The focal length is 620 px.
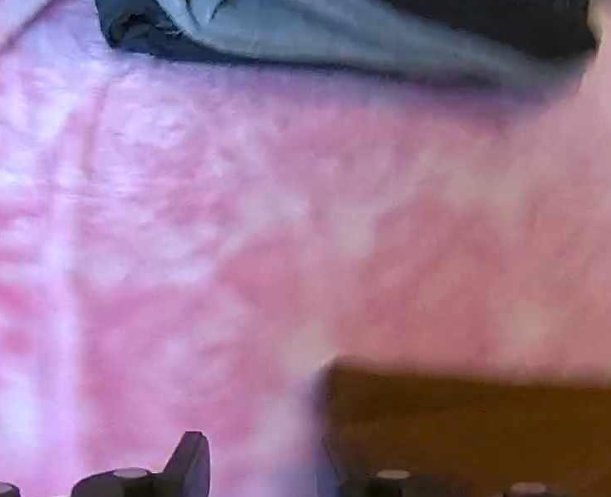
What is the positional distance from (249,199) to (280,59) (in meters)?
0.094

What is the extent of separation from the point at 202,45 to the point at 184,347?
0.166 meters

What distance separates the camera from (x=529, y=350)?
0.269 meters

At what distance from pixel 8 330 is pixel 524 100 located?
0.328m

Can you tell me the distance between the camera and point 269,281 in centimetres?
25.7

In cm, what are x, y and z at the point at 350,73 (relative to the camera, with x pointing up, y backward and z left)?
(9.9, -34.5, -2.6)

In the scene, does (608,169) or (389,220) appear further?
(608,169)

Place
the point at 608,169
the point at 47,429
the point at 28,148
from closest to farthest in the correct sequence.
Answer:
the point at 47,429, the point at 28,148, the point at 608,169

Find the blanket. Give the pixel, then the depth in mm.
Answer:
(36, 224), 245 mm

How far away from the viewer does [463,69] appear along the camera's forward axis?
0.348m

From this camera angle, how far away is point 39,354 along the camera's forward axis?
0.698 feet

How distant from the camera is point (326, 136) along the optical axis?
313 mm

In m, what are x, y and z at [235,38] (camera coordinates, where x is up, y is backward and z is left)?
(0.108, -0.307, 0.035)

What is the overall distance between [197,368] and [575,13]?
296 mm

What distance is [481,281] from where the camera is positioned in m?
0.285

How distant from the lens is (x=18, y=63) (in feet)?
0.970

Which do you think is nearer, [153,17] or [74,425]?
[74,425]

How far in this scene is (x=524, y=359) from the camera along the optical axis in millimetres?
266
